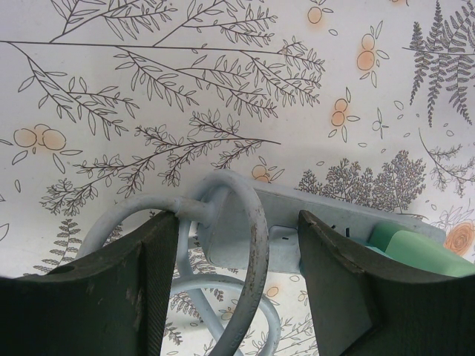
gripper tip distance to the green plug at column 412, row 252: 92mm
